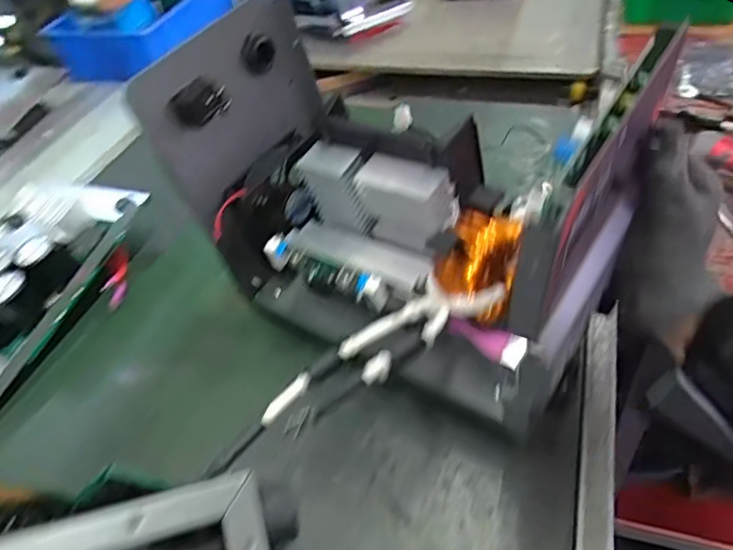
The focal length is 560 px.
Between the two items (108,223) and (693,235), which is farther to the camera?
(108,223)

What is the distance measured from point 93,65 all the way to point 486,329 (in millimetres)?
822

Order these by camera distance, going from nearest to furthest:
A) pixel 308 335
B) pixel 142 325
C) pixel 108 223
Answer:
pixel 308 335 < pixel 142 325 < pixel 108 223

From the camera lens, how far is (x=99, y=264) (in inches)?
21.89

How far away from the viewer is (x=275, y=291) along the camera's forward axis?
51.8cm

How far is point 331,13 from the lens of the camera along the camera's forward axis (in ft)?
3.052

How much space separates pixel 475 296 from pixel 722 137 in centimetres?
38.6

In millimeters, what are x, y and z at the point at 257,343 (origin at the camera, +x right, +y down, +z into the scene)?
(-96, 60, 501)

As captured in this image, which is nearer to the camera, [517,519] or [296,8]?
[517,519]

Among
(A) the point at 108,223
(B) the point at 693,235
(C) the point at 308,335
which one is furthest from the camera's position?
(A) the point at 108,223

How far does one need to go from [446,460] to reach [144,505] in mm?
224

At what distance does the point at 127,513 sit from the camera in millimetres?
242

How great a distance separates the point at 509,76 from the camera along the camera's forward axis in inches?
31.70

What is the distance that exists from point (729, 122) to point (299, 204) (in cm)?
45.8

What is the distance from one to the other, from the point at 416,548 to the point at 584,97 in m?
0.671

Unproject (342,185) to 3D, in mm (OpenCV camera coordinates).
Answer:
(-18, -69, 434)

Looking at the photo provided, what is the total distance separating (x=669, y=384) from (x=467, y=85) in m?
0.599

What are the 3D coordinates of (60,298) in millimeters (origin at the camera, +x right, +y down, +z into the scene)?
(-283, 21, 533)

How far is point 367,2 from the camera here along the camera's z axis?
94.2 cm

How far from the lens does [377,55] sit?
3.218ft

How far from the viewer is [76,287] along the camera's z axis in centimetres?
53.8

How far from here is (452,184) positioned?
408mm
